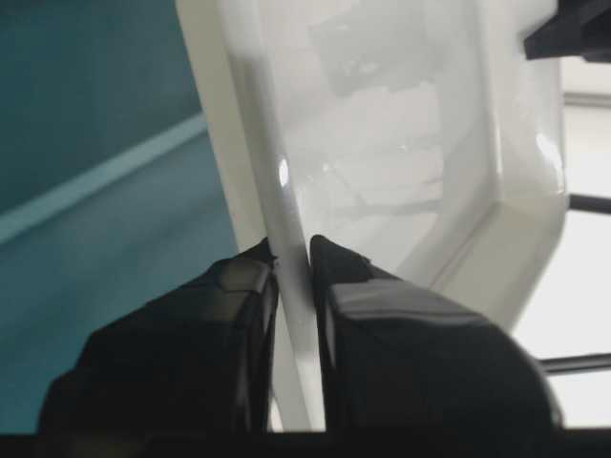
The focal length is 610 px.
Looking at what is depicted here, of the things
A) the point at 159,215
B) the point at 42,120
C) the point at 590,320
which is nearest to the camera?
the point at 42,120

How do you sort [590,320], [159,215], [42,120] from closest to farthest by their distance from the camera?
[42,120] → [159,215] → [590,320]

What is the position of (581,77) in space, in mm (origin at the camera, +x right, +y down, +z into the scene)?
(530, -272, 1114)

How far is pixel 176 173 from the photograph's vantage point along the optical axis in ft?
1.162

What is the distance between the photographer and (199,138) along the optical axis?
1.194 feet

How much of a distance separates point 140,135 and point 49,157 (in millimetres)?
56

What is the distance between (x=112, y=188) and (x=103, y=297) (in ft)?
0.195

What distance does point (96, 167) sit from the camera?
308mm

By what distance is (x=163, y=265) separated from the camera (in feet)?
1.171

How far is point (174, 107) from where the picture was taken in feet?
1.122

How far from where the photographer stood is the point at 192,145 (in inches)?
14.18

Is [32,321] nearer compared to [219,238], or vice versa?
[32,321]

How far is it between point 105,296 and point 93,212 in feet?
0.158

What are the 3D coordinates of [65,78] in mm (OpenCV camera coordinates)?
(-107, -68, 282)

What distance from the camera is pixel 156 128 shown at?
13.18 inches

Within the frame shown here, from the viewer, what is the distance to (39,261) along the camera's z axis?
0.957 ft

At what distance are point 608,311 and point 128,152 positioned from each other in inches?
42.51

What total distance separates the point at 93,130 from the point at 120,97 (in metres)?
0.023

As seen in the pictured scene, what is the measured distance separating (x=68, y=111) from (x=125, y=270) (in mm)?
94

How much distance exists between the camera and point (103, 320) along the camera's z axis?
0.330m

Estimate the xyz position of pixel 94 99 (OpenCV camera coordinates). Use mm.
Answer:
(-98, -62, 298)

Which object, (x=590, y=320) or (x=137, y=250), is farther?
(x=590, y=320)

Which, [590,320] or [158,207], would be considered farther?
[590,320]
